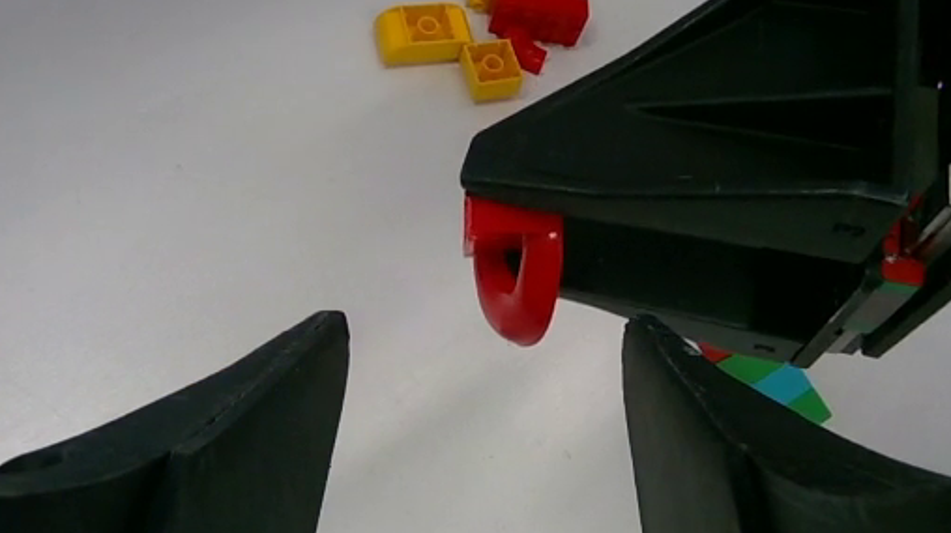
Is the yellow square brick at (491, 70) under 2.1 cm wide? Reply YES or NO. NO
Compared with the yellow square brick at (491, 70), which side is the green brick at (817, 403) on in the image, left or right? Right
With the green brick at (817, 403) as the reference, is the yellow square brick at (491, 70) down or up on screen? Up
